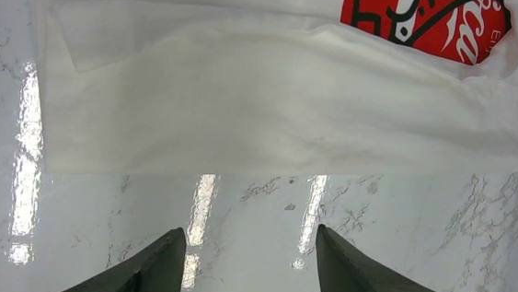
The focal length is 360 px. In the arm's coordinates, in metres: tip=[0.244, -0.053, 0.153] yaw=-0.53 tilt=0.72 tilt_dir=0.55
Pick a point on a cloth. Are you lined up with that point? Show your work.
Cloth: pixel (177, 68)
Where the gripper would land if lowered straight down: (179, 168)
Gap right in the picture ≈ 0.001 m
Gap up in the picture ≈ 0.074 m
Picture right, in the arm's axes = (cos(yaw), sin(yaw)) = (cos(-0.53), sin(-0.53)) = (0.863, -0.506)
Picture up, in the arm's axes = (-sin(yaw), cos(yaw)) = (0.506, 0.863)
Move = gap right × picture right + gap up × picture up = 0.001 × (0.863, -0.506) + 0.074 × (0.506, 0.863) = (0.038, 0.063) m
New position = tip + move = (0.244, -0.053) + (0.038, 0.063) = (0.282, 0.010) m
Distance to move = √(0.038² + 0.063²) = 0.074 m
Lined up (within 0.02 m)? 0.074 ≥ 0.02, so no
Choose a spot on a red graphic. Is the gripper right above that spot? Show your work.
Red graphic: pixel (446, 12)
Where the gripper would land if lowered straight down: (179, 168)
Gap right in the picture ≈ 0.256 m
Gap up in the picture ≈ 0.129 m
Picture right, in the arm's axes = (cos(yaw), sin(yaw)) = (cos(-0.53), sin(-0.53)) = (0.863, -0.506)
Picture up, in the arm's axes = (-sin(yaw), cos(yaw)) = (0.506, 0.863)
Move = gap right × picture right + gap up × picture up = 0.256 × (0.863, -0.506) + 0.129 × (0.506, 0.863) = (0.286, -0.018) m
New position = tip + move = (0.244, -0.053) + (0.286, -0.018) = (0.530, -0.071) m
Distance to move = √(0.286² + (-0.018)²) = 0.287 m
Lined up (within 0.02 m)? 0.287 ≥ 0.02, so no
